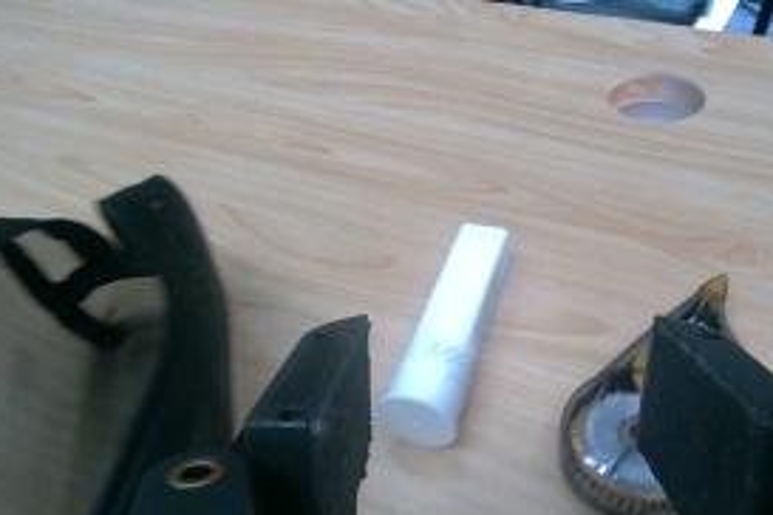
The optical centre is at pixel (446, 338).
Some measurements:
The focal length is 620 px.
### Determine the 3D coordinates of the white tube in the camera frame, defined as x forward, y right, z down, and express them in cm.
[20.4, 0.1, -0.2]

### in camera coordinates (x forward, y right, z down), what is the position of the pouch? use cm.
[24.0, -15.1, 1.2]

